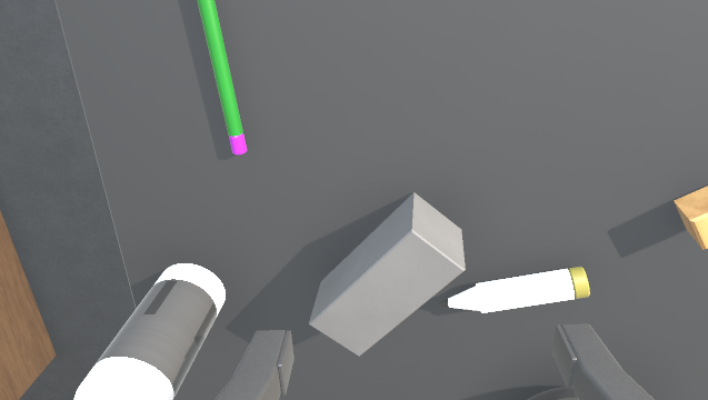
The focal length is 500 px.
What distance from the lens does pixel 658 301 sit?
0.942ft

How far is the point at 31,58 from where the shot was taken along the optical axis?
1134 mm

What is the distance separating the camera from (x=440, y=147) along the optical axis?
25.5cm

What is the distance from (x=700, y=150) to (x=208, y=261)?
0.282 metres

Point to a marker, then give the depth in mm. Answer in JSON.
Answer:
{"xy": [522, 291], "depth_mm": 277}

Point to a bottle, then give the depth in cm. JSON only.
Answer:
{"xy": [146, 361], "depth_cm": 25.7}

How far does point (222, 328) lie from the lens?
1.130 feet

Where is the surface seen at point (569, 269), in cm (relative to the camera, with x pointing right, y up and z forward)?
(12.3, -4.0, 27.6)

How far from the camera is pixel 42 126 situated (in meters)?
1.220

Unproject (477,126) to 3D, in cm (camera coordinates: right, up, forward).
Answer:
(6.3, 3.8, 24.6)

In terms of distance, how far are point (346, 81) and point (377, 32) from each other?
0.029 metres

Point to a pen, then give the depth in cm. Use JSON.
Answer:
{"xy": [213, 38], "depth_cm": 23.5}

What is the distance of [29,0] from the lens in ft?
3.501

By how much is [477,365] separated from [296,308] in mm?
127

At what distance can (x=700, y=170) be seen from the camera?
24.1 centimetres

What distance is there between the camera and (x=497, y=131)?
24.6cm

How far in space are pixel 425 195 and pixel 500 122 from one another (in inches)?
2.25

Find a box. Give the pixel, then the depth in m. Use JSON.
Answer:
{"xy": [389, 276], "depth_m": 0.255}
